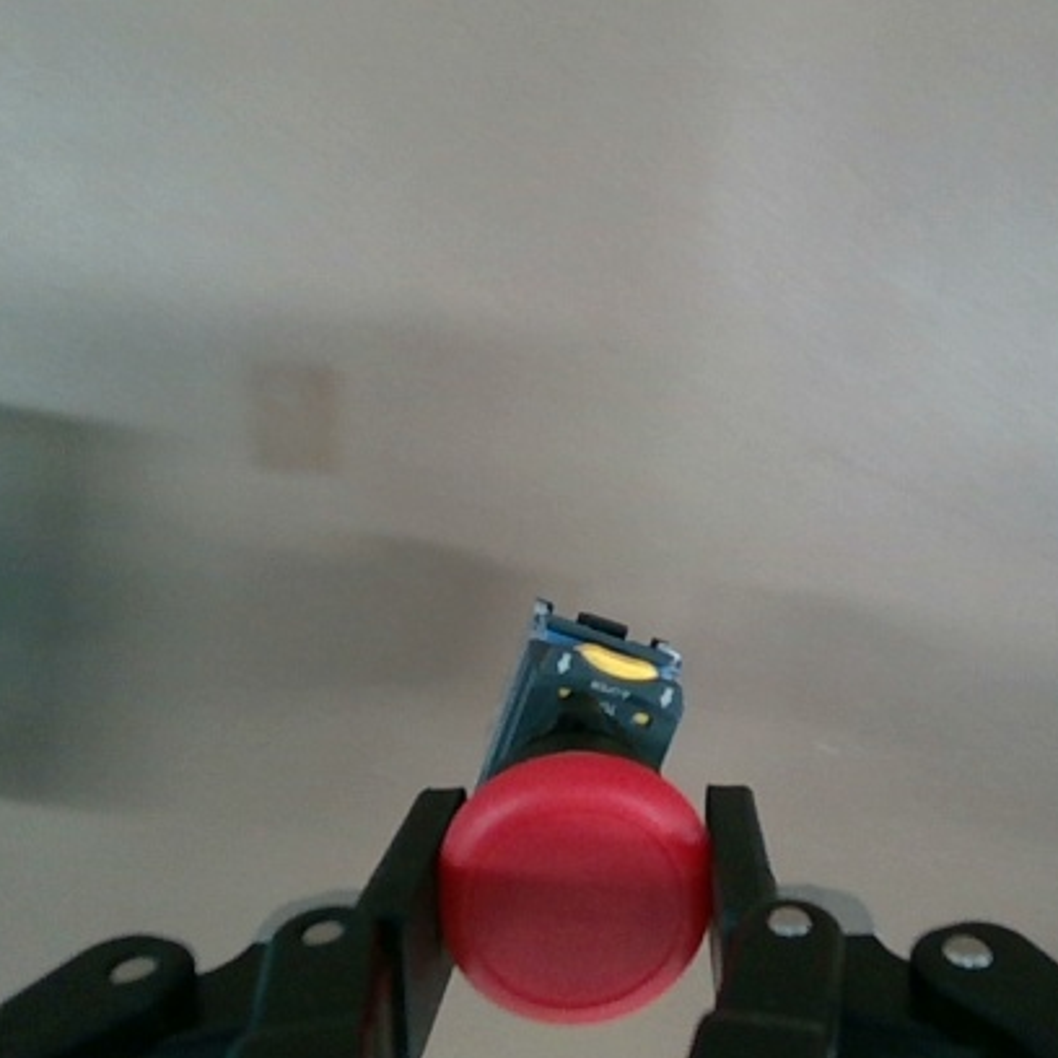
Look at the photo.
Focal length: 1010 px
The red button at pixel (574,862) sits 133 millimeters from the camera.
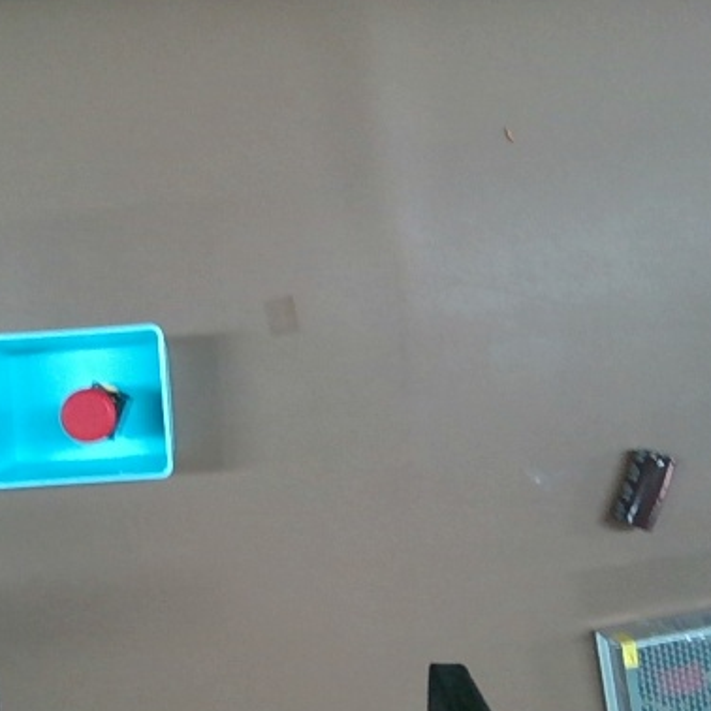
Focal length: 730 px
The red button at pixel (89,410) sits 505 millimeters from the camera.
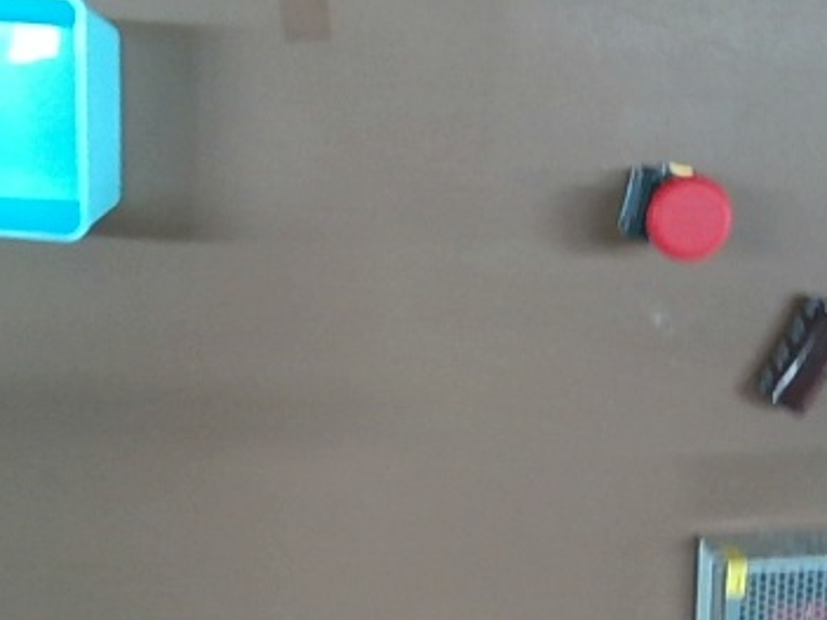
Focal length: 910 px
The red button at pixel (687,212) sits 410 millimeters from the camera.
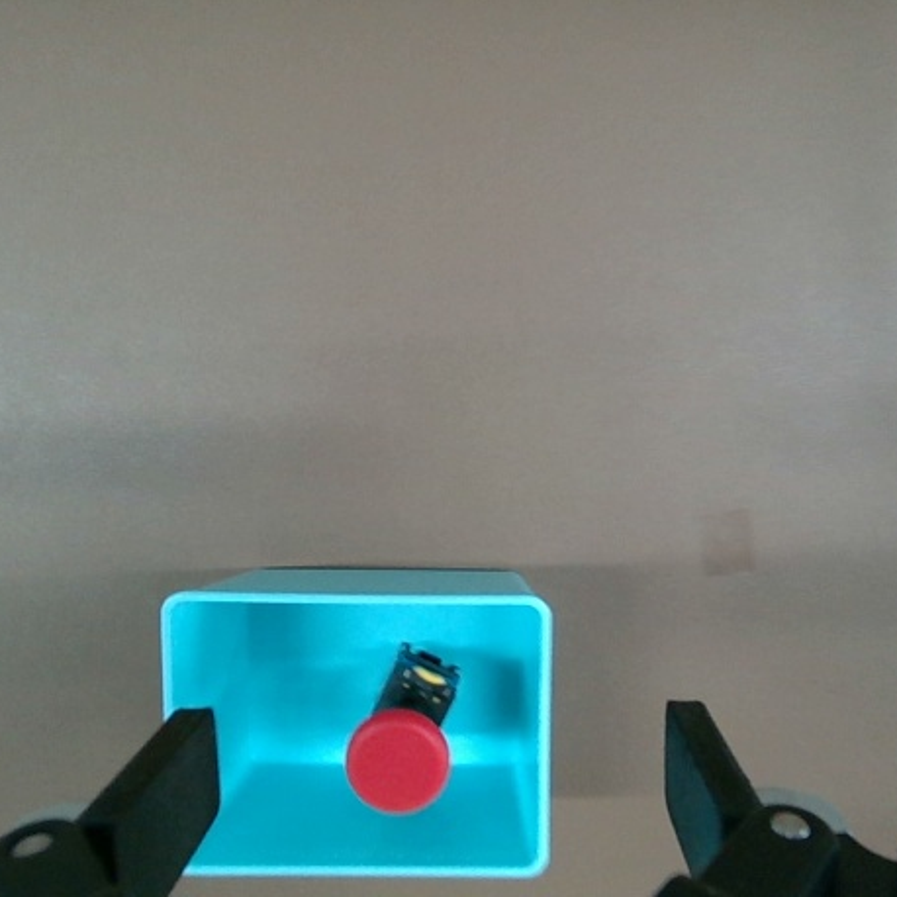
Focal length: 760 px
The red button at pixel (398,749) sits 270 millimeters from the camera.
